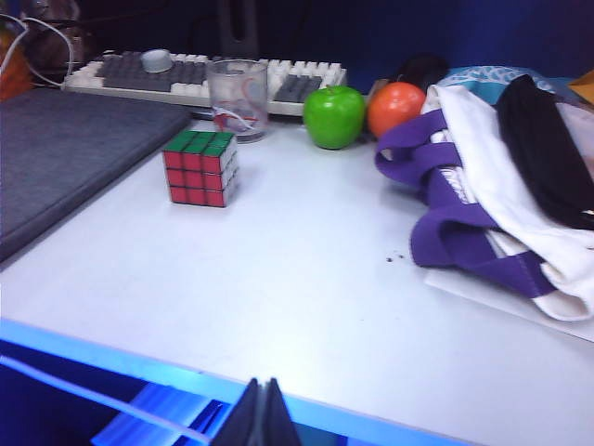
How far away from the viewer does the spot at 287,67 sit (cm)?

67 cm

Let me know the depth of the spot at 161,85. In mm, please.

648 mm

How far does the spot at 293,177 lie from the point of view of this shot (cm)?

48 cm

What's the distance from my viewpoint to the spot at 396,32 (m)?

0.67 m

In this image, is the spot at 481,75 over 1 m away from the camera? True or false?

false

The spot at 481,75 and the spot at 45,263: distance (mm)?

554 mm

